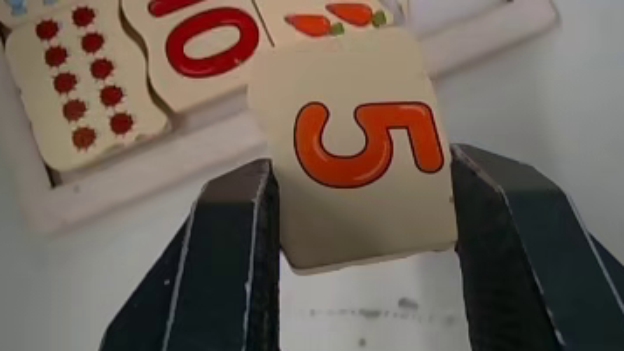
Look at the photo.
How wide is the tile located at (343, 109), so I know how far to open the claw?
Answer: Roughly 2.5cm
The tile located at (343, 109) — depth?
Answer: Roughly 10.1cm
